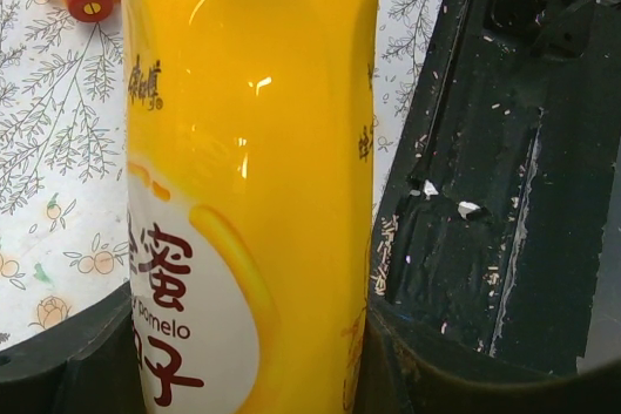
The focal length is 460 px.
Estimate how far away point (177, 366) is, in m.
0.083
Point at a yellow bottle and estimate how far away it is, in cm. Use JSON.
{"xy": [245, 135], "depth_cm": 6.9}
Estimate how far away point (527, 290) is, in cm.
27.6
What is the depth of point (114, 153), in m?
0.273
